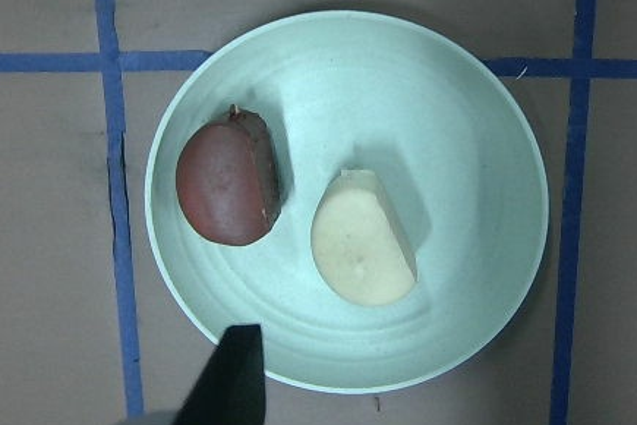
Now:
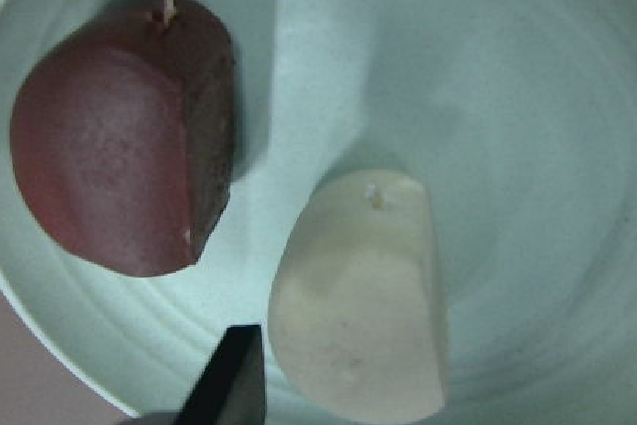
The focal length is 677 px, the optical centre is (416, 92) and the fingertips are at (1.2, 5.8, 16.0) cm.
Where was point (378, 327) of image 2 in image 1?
[365, 233]
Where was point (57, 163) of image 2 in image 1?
[200, 186]
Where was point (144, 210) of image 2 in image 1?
[242, 201]
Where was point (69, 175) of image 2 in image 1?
[206, 191]
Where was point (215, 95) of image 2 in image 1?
[264, 147]
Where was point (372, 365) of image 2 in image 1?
[369, 258]
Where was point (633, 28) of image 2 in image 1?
[440, 65]
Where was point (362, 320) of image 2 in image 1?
[356, 231]
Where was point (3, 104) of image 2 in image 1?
[166, 185]
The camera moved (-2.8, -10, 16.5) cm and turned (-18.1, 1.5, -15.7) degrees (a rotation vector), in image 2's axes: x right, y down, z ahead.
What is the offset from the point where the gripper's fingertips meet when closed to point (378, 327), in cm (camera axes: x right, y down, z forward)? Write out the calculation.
Match in image 1: (365, 233)
Lens distortion: small
Without the rotation = (365, 233) rotated by (18.1, -1.5, 15.7) degrees = (341, -2)
Shift in y = -2 - 327 = -329 px
Pixels from centre = -2 - 92 = -94 px
Depth = (focal length * move down - pixels from centre * move ahead) / shift = (677 * (-10) - (-94) * 16.5) / (-329) = (-6770 - (-1551)) / (-329) = -5219 / (-329) = 15.9 cm
Right of the camera = (x - centre x) * depth / focal length = (378 - 416) * 15.9 / 677 = -0.9 cm
Down from the camera = (y - centre y) * depth / focal length = (327 - 92) * 15.9 / 677 = 5.5 cm
Offset = (right, down, depth) - fingertips = (-0.9, 5.5, 15.9) - (1.2, 5.8, 16.0) = (-2.1, -0.3, -0.1) cm
Between the fingers? maybe
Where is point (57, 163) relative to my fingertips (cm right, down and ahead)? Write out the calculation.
Match in image 1: (200, 186)
Lens distortion: small
Without the rotation = (200, 186) rotated by (18.1, -1.5, 15.7) degrees = (188, -94)
Shift in y = -94 - 163 = -257 px
Pixels from centre = -94 - 92 = -186 px
Depth = (focal length * move down - pixels from centre * move ahead) / shift = (677 * (-10) - (-186) * 16.5) / (-257) = (-6770 - (-3069)) / (-257) = -3701 / (-257) = 14.4 cm
Right of the camera = (x - centre x) * depth / focal length = (57 - 416) * 14.4 / 677 = -7.6 cm
Down from the camera = (y - centre y) * depth / focal length = (163 - 92) * 14.4 / 677 = 1.5 cm
Offset = (right, down, depth) - fingertips = (-7.6, 1.5, 14.4) - (1.2, 5.8, 16.0) = (-8.8, -4.3, -1.6) cm
Between the fingers? no
